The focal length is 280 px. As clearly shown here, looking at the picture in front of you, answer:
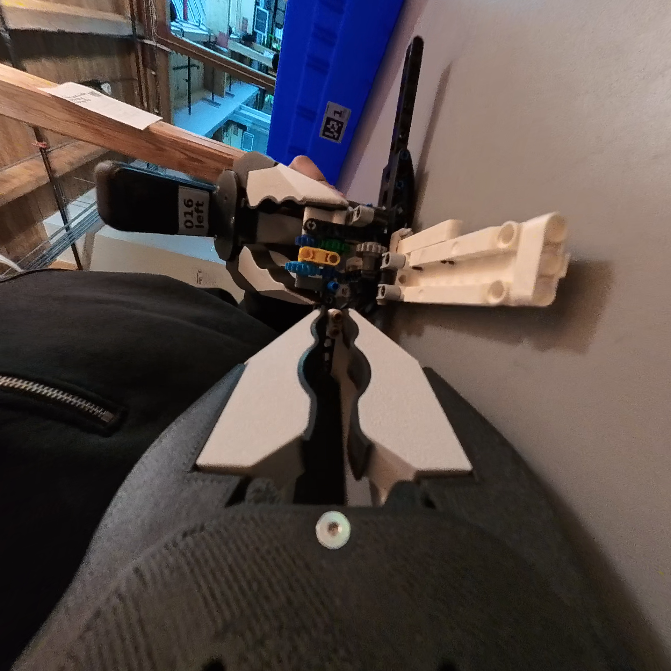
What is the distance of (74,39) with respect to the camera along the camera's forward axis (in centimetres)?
331.9

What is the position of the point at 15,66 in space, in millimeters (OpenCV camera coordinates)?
(-2812, -2366, 2477)

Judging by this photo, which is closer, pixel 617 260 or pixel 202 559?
pixel 202 559

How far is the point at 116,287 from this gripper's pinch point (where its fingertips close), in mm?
274

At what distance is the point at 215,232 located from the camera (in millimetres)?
260

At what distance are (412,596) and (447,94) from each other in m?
0.216

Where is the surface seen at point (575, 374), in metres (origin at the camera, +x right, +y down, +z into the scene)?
(0.061, 0.010, 0.072)

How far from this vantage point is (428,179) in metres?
0.161

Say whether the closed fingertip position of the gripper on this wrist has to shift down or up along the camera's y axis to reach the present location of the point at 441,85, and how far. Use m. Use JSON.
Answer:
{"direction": "up", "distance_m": 0.134}

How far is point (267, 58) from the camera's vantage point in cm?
491.9

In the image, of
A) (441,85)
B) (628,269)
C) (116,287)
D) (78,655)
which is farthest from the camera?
(116,287)

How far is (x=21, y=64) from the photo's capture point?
8.636 feet

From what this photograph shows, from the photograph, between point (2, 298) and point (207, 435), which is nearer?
point (207, 435)

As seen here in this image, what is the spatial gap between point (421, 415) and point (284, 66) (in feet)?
1.257

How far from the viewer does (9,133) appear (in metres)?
2.818

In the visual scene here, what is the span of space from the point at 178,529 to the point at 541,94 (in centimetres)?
16.4

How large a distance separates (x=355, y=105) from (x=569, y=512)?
1.357 ft

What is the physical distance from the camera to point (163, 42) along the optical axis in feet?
14.092

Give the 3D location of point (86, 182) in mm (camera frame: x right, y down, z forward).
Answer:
(-3446, -2114, 3901)

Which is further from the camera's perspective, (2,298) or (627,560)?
(2,298)

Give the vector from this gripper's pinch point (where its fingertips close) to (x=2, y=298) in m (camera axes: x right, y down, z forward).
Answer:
(-0.280, -0.017, 0.084)

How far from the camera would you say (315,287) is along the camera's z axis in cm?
16.9

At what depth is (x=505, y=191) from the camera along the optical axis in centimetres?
10.5

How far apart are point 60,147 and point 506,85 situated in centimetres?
511.5

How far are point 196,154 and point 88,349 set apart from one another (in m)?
1.761

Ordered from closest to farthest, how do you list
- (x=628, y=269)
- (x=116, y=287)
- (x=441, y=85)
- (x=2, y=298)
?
(x=628, y=269), (x=441, y=85), (x=2, y=298), (x=116, y=287)

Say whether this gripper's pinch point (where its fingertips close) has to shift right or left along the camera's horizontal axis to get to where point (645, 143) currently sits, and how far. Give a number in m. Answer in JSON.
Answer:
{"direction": "right", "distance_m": 0.074}
